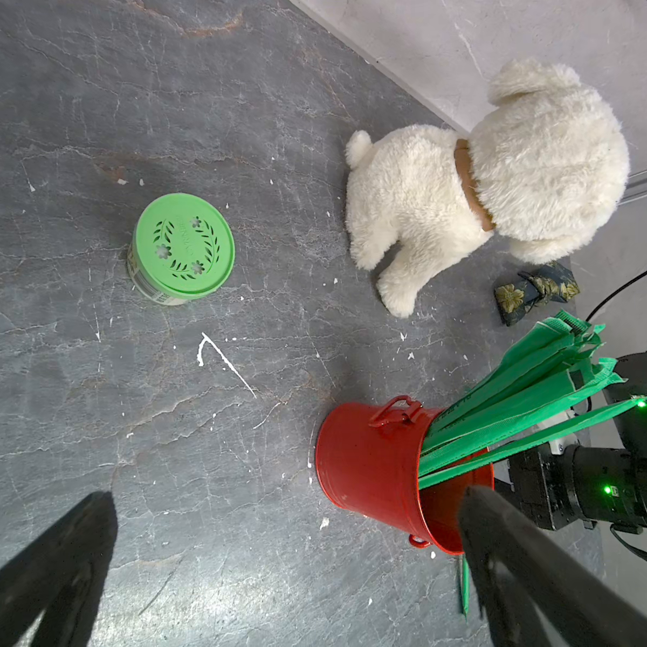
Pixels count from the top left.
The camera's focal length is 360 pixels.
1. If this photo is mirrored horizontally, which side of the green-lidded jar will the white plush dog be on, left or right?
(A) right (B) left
(B) left
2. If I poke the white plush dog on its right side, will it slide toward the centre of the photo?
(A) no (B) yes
(B) yes
